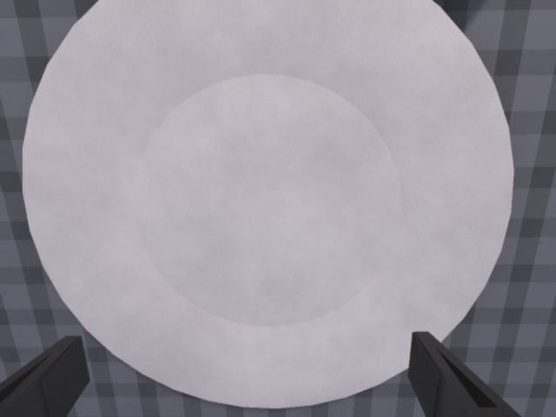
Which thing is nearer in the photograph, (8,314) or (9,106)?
(9,106)

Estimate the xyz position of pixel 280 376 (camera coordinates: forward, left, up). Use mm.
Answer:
(244, -1, -110)

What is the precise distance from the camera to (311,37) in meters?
0.18

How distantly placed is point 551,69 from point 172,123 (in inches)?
7.88

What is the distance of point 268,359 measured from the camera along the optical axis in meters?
0.24

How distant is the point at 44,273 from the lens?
0.24 m

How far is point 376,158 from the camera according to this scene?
0.21 meters

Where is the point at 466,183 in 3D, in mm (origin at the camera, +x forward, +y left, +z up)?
(201, -101, 13)

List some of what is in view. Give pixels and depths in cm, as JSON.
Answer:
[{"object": "plate", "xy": [267, 188], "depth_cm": 21.2}]

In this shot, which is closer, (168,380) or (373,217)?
(373,217)

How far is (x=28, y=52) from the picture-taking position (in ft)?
0.64

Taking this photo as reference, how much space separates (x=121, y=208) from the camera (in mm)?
215

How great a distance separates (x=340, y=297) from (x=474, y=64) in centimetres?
14.7

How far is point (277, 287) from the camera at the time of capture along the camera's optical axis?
0.23 metres

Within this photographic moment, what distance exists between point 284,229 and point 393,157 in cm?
7.4

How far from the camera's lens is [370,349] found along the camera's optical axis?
0.24 metres

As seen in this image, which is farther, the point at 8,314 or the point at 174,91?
the point at 8,314

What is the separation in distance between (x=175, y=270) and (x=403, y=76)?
0.554ft
